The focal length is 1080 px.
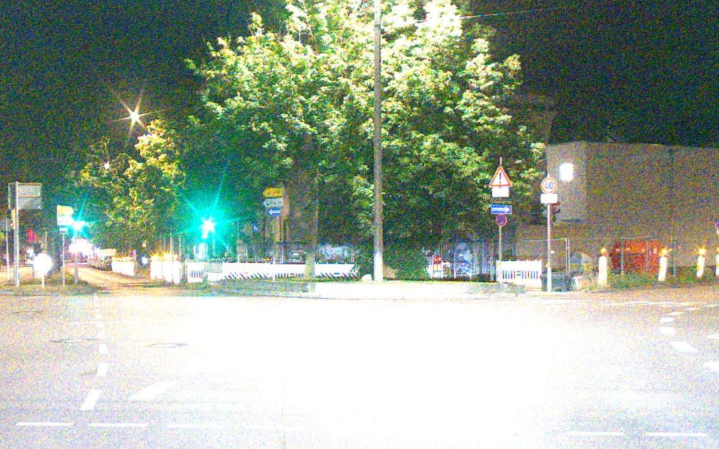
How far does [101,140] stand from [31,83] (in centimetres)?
501

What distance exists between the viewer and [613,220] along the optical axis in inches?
2972

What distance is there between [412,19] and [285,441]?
1412 inches

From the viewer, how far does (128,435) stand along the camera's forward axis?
9.09 metres

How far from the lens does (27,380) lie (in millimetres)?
12837

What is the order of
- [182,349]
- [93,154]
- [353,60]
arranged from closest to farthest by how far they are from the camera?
[182,349]
[353,60]
[93,154]

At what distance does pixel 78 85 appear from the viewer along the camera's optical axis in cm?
5853

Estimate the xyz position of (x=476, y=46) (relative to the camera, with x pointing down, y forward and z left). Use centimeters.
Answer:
(-681, 4401, -470)

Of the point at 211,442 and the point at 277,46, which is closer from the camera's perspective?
the point at 211,442

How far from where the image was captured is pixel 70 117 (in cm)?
5725

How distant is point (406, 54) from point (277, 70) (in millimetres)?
6210

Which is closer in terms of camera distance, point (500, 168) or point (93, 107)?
point (500, 168)

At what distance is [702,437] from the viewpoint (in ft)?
30.2

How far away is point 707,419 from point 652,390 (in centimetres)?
184

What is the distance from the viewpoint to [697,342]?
17.6 metres

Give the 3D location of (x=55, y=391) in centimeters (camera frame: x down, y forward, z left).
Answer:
(176, 1183, 336)

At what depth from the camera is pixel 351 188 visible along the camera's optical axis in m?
40.5

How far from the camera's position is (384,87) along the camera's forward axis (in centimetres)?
4700

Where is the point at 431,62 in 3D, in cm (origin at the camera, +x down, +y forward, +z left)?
(-665, 4687, -306)

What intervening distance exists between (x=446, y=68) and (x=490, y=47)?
4509 mm

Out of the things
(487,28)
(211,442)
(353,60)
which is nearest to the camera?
(211,442)

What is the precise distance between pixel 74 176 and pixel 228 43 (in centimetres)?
3094

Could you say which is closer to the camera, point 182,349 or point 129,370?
point 129,370
